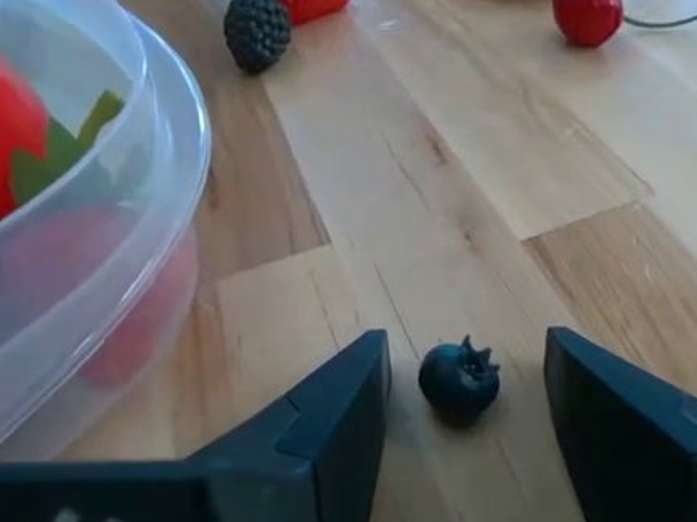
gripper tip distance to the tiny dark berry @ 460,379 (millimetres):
11
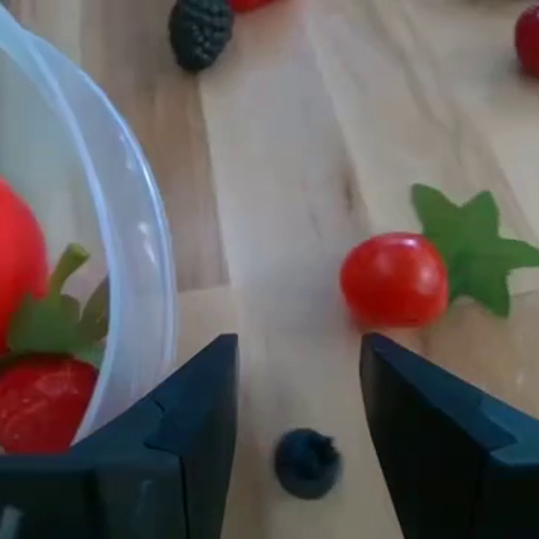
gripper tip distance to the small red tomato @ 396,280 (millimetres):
27
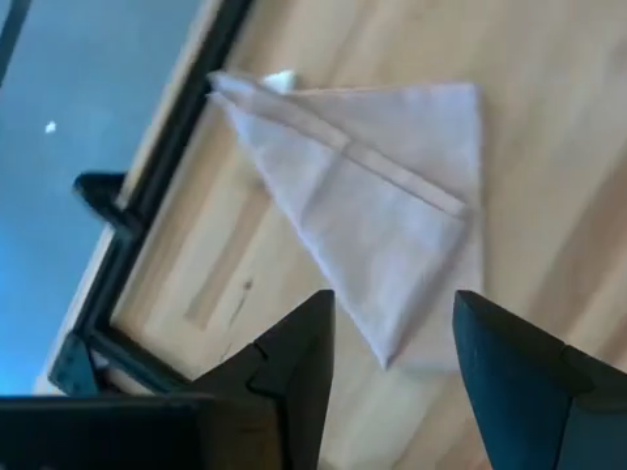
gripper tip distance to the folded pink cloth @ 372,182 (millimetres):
245
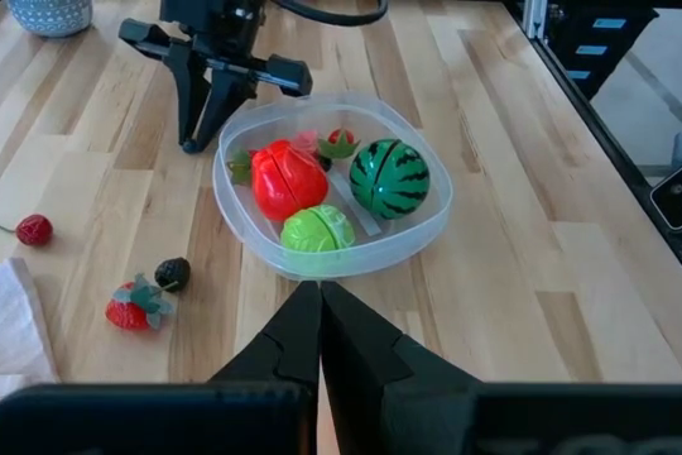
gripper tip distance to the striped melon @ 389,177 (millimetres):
207
